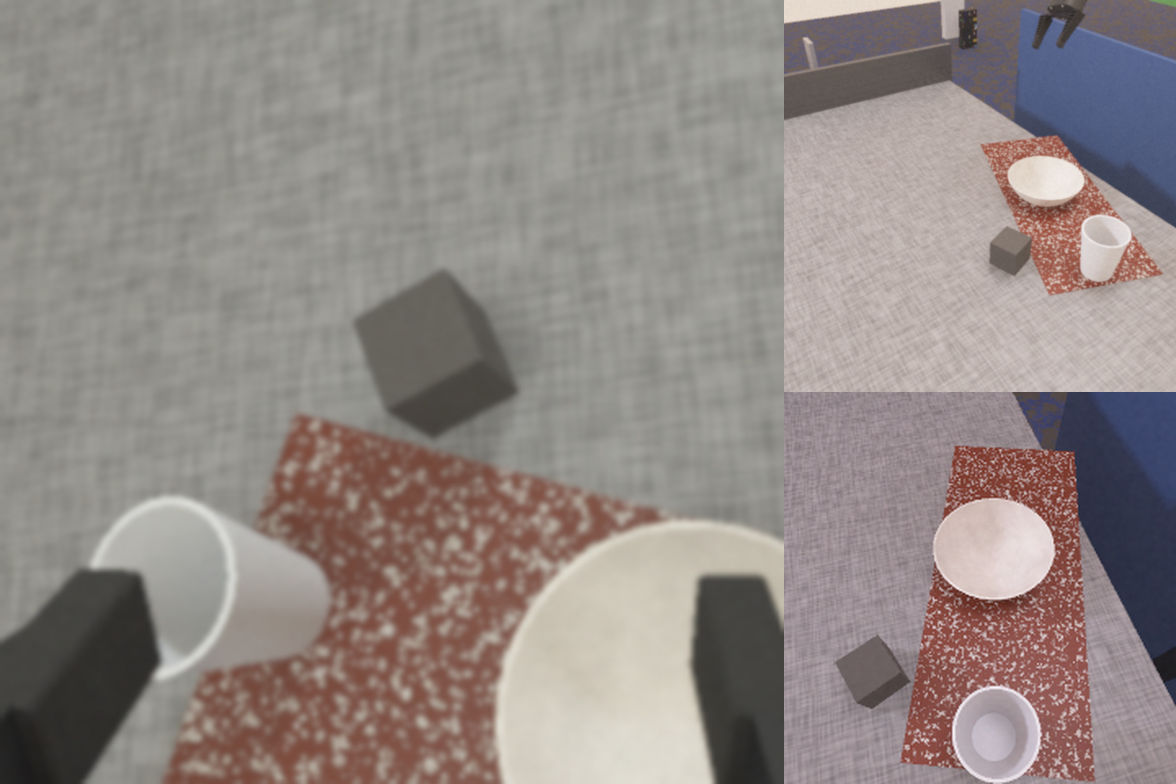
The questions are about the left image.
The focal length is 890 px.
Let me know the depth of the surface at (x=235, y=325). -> 62.3 cm or so.
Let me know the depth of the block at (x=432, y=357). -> 47.3 cm or so.
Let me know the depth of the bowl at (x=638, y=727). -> 41.5 cm or so.
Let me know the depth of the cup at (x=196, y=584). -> 52.2 cm or so.
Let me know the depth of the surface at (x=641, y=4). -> 55.1 cm or so.
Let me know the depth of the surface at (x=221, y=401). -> 60.9 cm or so.
